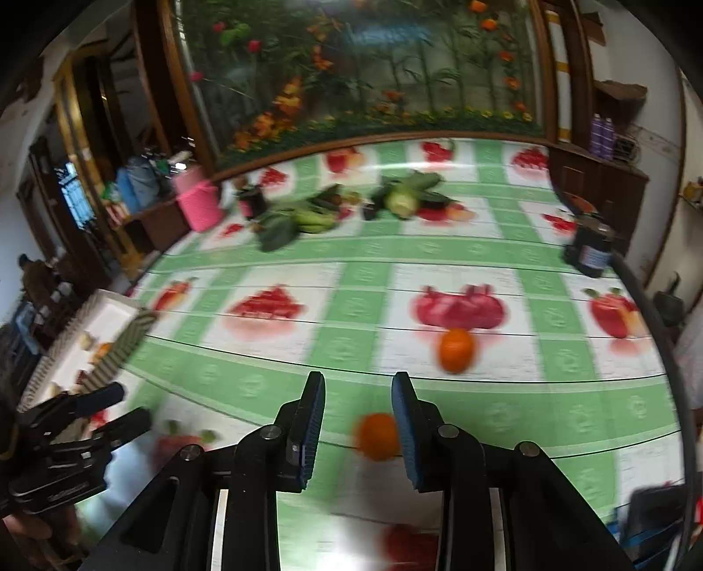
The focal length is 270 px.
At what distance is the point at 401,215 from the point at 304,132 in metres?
1.11

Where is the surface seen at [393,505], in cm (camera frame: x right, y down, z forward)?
(2.4, 11.6, 13.2)

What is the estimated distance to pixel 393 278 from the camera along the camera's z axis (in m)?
0.28

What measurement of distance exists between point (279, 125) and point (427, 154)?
3.327ft

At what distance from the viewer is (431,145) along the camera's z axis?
0.45 m

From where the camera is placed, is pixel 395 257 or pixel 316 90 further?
pixel 316 90

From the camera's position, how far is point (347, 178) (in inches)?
20.58

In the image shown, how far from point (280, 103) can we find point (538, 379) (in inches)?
55.27

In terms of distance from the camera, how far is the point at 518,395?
16.6cm

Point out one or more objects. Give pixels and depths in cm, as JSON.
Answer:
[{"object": "table", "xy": [439, 251], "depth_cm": 30.5}]

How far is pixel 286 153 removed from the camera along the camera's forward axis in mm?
1125

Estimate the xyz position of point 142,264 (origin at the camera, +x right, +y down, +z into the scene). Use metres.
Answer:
(-1.680, -0.381, 1.650)

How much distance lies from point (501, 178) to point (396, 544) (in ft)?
1.85

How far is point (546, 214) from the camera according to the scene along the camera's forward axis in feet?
1.11

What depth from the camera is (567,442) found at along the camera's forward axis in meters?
0.13

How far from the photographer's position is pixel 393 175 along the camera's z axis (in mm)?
493

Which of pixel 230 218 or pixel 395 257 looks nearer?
pixel 395 257

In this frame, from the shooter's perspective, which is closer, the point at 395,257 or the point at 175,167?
the point at 395,257
